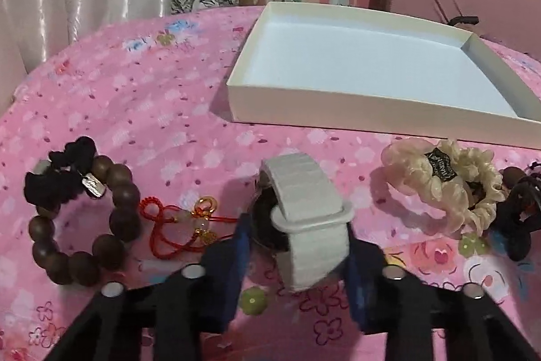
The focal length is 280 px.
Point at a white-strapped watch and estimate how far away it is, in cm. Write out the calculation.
Position in the image: (310, 212)
Opposite edges: (273, 227), (353, 208)
Apparent size = √((353 − 273)² + (227 − 208)²) = 82 px
True size ≈ 3.0 cm
Depth = focal length × true size / apparent size = 280 × 3.0 / 82 = 10.2 cm
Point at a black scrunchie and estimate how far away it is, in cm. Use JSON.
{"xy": [58, 185], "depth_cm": 13.0}
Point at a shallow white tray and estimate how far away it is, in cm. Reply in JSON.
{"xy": [310, 65], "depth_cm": 27.0}
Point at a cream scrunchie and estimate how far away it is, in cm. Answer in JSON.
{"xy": [409, 172], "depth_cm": 14.7}
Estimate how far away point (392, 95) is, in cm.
23.9
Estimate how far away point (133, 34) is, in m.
0.340
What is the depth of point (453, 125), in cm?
18.3
